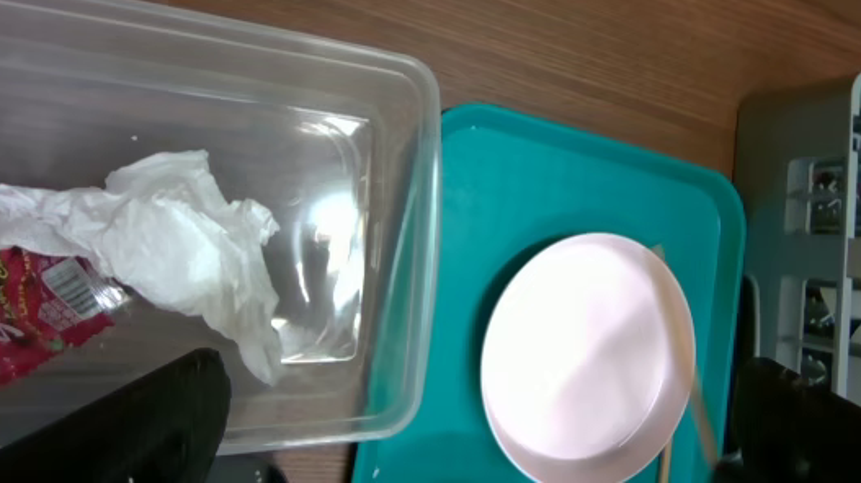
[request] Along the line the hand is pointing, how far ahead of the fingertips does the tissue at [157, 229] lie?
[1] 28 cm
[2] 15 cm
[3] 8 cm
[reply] 2
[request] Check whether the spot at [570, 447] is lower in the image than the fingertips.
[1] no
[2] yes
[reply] 2
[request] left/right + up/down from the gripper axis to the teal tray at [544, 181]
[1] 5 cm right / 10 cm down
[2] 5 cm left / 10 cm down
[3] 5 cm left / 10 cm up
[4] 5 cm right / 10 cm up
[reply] 1
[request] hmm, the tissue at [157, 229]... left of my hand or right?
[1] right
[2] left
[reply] 2
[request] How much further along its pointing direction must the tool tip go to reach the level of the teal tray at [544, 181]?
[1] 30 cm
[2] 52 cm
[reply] 1
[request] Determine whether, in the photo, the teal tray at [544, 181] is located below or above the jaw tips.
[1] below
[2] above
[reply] 2
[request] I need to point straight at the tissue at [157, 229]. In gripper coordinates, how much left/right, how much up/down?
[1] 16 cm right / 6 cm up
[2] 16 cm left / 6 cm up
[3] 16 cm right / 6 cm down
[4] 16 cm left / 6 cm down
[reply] 4
